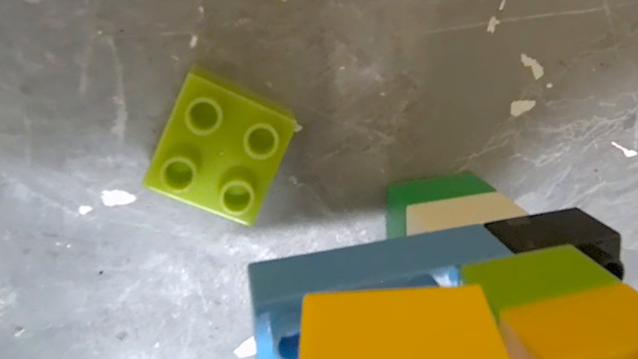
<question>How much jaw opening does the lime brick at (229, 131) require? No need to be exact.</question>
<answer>3 centimeters</answer>
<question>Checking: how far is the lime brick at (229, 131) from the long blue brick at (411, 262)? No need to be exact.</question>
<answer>6 centimeters</answer>
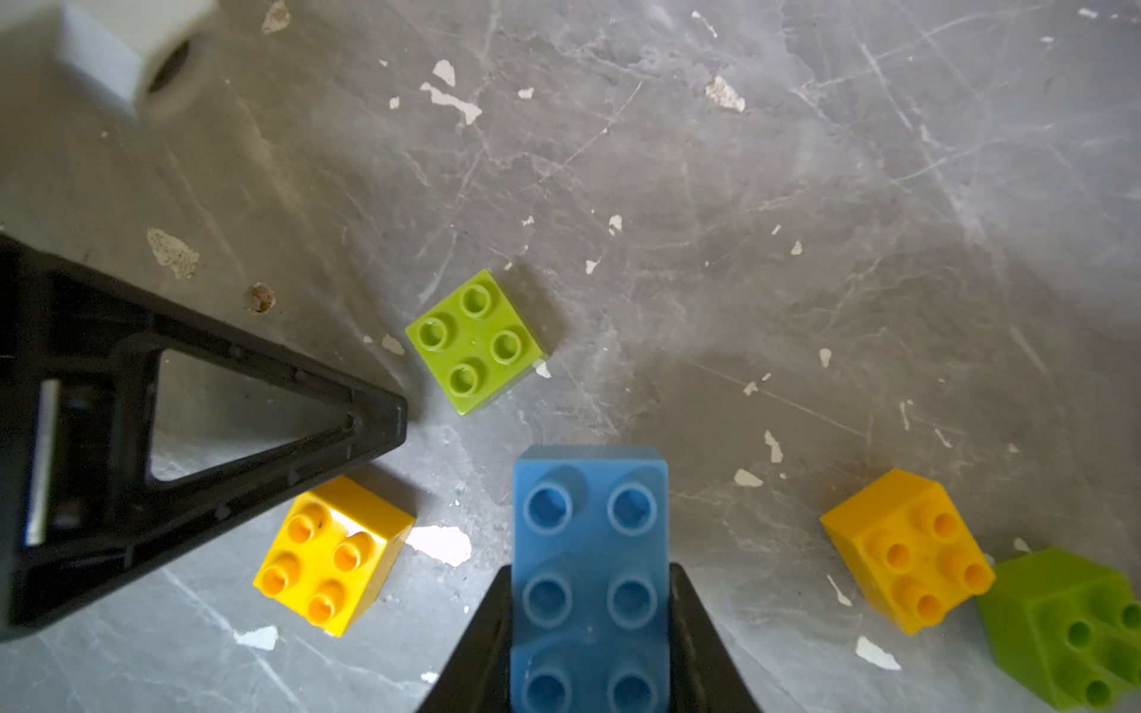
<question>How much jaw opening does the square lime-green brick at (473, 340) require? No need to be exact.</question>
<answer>3 centimeters</answer>
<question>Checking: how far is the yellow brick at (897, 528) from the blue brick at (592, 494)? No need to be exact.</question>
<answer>11 centimeters</answer>
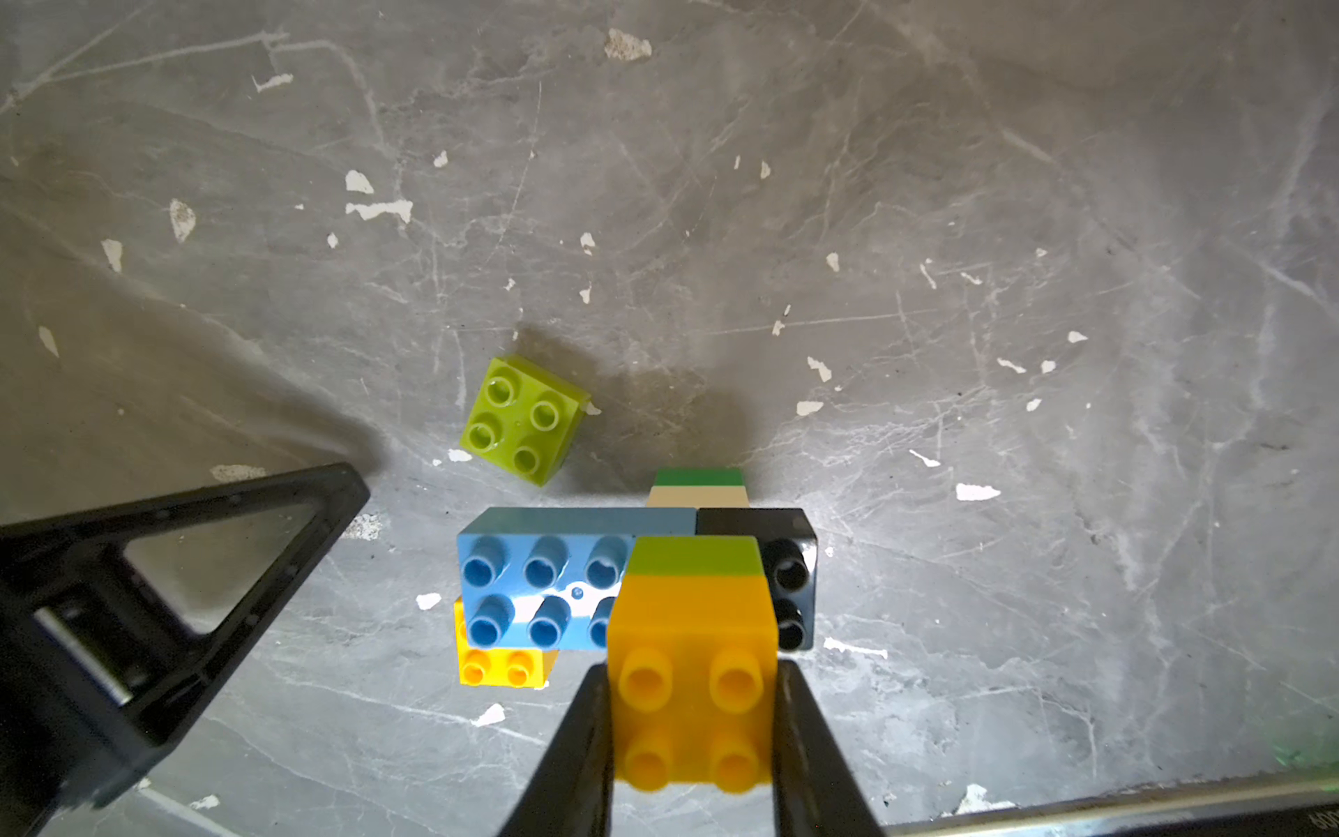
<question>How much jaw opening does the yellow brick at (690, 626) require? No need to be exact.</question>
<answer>3 centimeters</answer>
